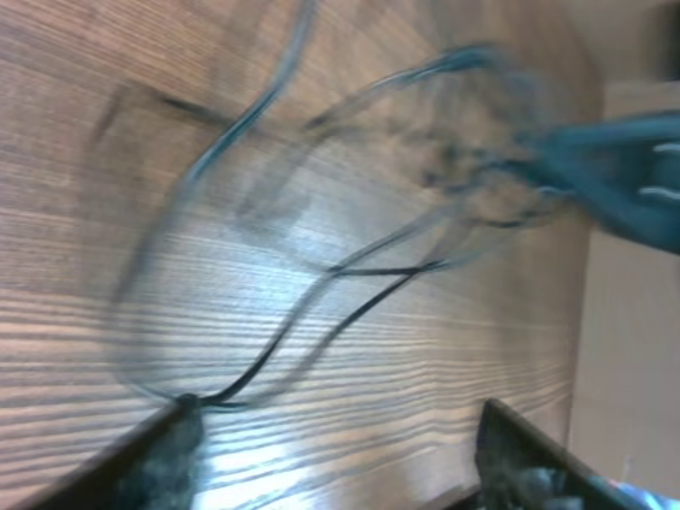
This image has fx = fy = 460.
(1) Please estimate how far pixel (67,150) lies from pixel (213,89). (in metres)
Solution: 0.095 metres
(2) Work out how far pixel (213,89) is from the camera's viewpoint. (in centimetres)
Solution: 28.6 centimetres
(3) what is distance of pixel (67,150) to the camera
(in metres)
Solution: 0.229 metres
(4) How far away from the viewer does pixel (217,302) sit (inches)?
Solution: 11.7 inches
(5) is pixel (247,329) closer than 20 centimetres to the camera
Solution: no
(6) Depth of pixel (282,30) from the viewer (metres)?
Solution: 0.322 metres
